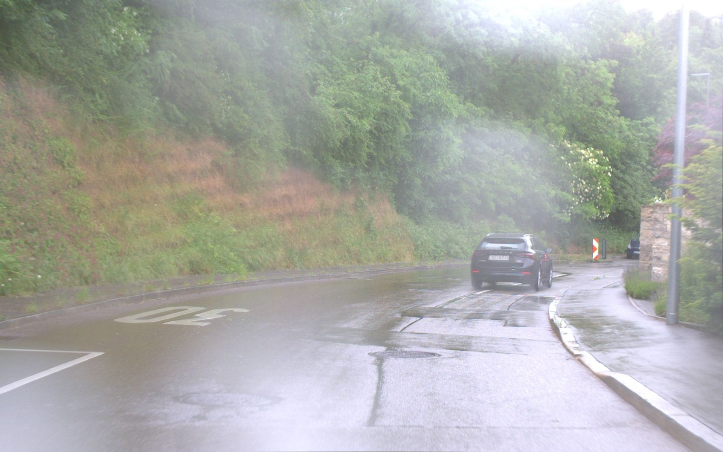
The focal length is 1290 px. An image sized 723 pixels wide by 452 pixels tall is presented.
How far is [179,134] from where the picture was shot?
113ft

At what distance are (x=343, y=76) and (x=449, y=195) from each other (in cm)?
1205

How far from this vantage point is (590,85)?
75.3m

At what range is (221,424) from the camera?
9.21 metres

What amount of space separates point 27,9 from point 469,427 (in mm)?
18098

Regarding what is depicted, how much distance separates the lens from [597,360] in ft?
44.5

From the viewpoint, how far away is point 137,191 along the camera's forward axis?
94.5 feet

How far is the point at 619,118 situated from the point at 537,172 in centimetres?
1237

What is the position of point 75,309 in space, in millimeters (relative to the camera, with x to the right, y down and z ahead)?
(-4051, 1254, 18430)

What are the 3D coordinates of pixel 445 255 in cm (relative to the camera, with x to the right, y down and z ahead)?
(356, 139, 5300)

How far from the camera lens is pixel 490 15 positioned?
58828 millimetres

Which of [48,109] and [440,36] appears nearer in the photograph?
[48,109]

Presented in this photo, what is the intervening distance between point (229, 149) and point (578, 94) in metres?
38.4

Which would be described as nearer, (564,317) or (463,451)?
(463,451)

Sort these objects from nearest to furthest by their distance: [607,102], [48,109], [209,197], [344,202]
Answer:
[48,109] < [209,197] < [344,202] < [607,102]

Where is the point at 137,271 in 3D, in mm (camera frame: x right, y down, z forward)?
(-4439, 997, 25864)

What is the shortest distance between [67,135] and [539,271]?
1213cm

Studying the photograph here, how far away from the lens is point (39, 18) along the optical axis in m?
26.0

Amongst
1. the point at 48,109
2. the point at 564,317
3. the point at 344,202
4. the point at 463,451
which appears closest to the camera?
the point at 463,451

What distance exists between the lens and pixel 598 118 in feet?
245

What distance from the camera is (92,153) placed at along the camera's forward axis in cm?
2782

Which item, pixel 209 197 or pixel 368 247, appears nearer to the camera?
pixel 209 197

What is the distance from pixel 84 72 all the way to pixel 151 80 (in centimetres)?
484
